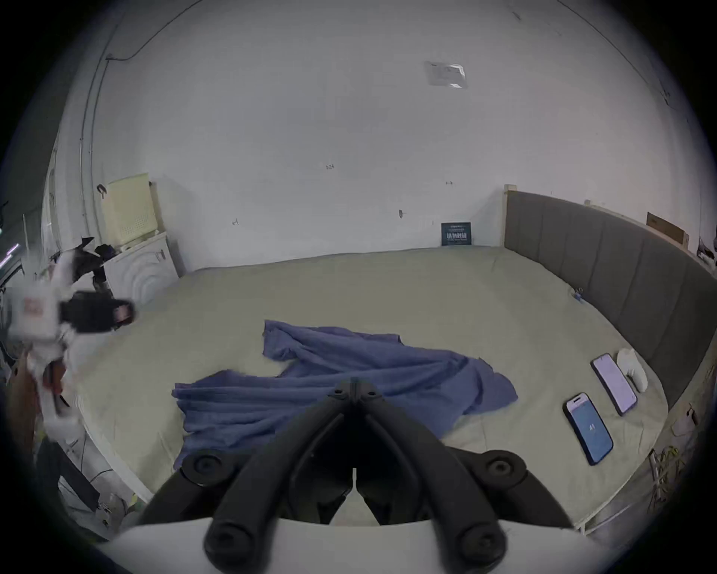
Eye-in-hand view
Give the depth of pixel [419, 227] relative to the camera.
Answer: 107.3 centimetres.
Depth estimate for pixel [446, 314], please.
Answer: 53.3 centimetres.
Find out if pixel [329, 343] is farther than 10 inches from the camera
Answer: Yes.
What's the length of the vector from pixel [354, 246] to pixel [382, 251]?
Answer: 15.8 centimetres.
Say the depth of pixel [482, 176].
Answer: 90.8 centimetres.
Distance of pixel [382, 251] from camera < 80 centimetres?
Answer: No.
